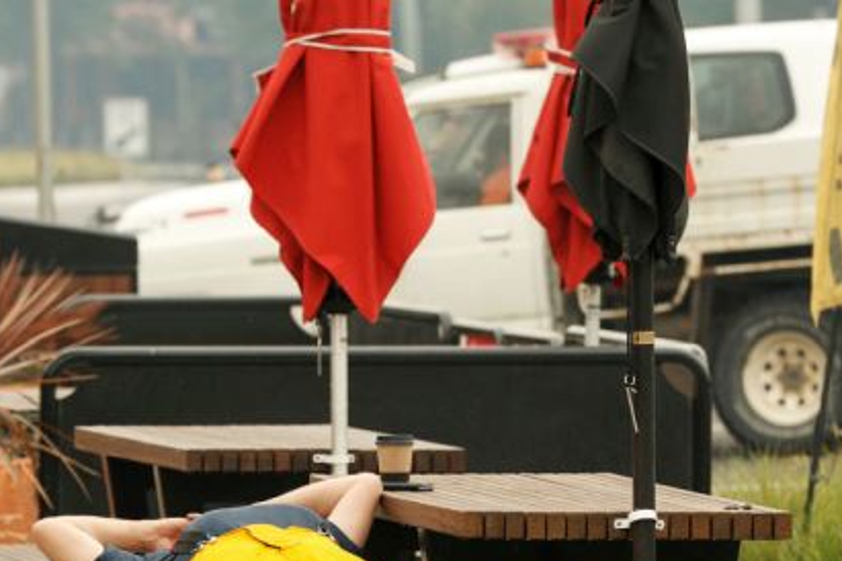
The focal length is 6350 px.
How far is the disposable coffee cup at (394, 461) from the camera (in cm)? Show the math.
Endpoints: (394, 434), (394, 482)
Physical span ≈ 11.4 cm
Span in pixels = 482 - 434 = 48 px
Depth = focal length × physical span / span in pixels = 6350 × 11.4 / 48 = 1508.1 cm
